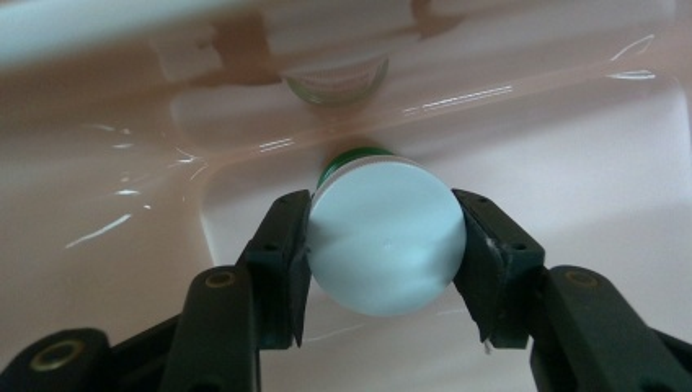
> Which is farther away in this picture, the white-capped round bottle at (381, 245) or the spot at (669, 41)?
the spot at (669, 41)
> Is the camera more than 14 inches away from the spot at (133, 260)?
no
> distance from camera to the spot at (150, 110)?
5.5 inches
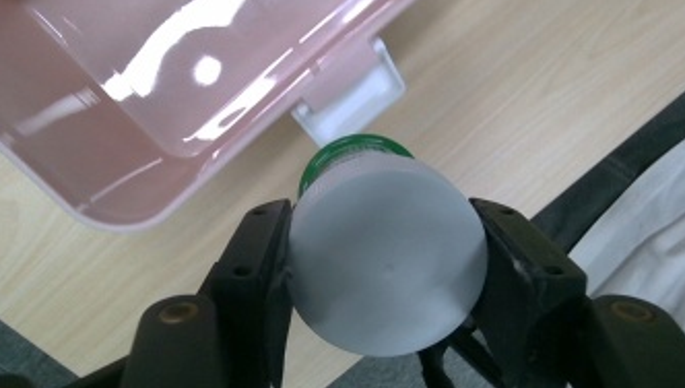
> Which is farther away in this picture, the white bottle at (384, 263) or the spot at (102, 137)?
the spot at (102, 137)
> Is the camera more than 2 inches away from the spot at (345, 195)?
yes
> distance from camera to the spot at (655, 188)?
15.2 inches
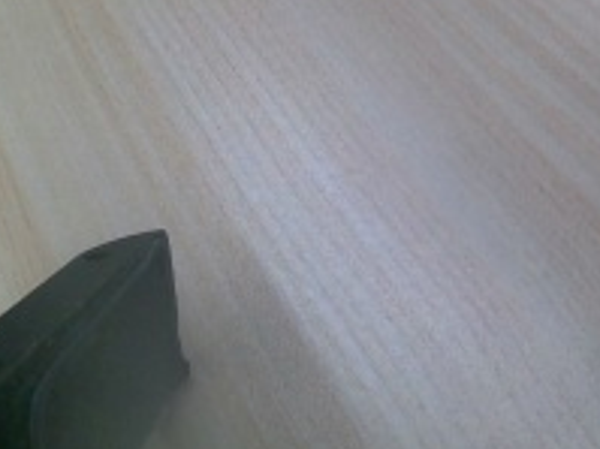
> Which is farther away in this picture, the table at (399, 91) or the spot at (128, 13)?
the spot at (128, 13)
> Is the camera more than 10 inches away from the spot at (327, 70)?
no
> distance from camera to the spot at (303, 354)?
4.9 inches
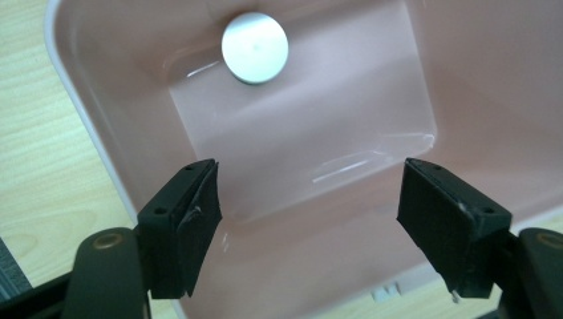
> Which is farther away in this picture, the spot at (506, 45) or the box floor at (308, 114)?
the box floor at (308, 114)
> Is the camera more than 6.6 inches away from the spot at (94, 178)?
yes
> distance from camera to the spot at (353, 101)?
9.6 inches
